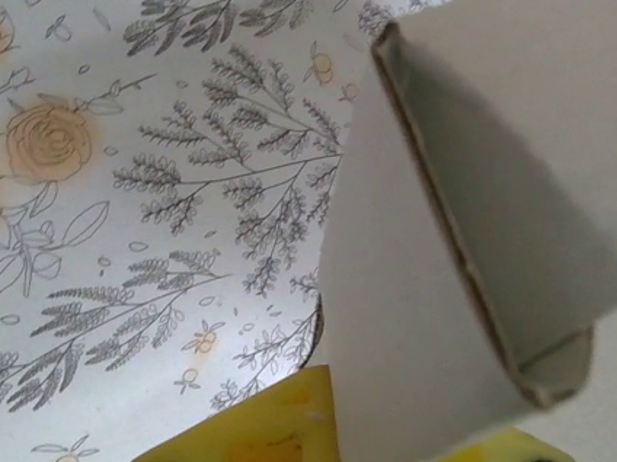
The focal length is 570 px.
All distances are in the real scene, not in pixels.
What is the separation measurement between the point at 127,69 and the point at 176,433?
0.473ft

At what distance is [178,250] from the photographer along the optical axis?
22.8 cm

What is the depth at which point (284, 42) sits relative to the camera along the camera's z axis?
0.24 m

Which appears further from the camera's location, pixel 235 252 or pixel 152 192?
pixel 235 252

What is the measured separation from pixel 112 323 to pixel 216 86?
0.10m

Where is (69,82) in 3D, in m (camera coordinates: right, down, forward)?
(-0.083, -0.052, 0.197)

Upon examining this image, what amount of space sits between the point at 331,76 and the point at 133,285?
126 millimetres

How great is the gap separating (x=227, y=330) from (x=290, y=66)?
0.12m

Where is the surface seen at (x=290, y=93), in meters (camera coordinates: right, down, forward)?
(-0.008, -0.061, 0.248)

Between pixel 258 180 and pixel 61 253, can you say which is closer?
pixel 61 253

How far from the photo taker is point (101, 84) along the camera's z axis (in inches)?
8.01

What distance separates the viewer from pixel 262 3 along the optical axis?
23.5cm

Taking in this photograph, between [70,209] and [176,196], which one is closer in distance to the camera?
[70,209]

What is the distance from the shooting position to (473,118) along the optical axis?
0.05 meters

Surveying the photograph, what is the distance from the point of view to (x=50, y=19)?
0.629 feet

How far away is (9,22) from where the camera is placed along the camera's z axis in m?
0.18

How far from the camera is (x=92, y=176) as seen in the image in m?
0.21

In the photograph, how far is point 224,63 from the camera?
0.23 m

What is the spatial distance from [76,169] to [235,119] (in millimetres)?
65

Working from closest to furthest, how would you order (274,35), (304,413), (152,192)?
(304,413), (152,192), (274,35)

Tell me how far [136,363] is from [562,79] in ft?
0.66

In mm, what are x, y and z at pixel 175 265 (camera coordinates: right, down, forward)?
(-52, 13, 227)

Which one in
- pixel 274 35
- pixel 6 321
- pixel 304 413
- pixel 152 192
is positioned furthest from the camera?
pixel 274 35
